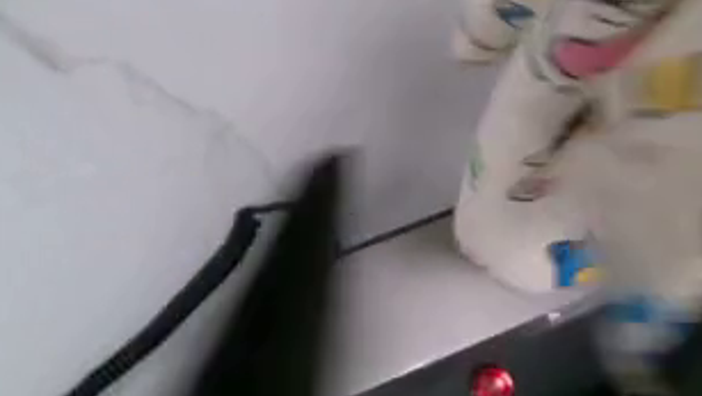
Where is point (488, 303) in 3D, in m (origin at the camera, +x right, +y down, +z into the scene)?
(0.096, 0.073, 0.512)

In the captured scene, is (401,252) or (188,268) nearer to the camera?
(401,252)

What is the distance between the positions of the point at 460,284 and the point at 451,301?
13mm

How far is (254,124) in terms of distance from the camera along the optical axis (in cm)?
80.6

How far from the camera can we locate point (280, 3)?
83.5cm

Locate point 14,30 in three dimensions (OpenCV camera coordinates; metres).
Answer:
(-0.353, -0.177, 0.818)

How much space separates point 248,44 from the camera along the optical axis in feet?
2.70

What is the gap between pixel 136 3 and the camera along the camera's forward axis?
0.83 m

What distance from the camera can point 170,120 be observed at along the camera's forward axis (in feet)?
2.64

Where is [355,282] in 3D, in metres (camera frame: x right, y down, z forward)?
(0.005, 0.058, 0.517)

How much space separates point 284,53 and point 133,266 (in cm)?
27.4

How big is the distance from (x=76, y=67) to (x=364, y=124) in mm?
309

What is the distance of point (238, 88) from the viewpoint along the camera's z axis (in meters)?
0.81

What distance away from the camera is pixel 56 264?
766 mm

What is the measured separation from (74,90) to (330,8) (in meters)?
0.28

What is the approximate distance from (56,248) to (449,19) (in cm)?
48.1

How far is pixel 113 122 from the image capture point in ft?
2.63

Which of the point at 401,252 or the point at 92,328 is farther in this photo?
the point at 92,328

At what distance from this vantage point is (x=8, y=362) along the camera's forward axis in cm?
74.5

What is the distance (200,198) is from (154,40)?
18.2cm
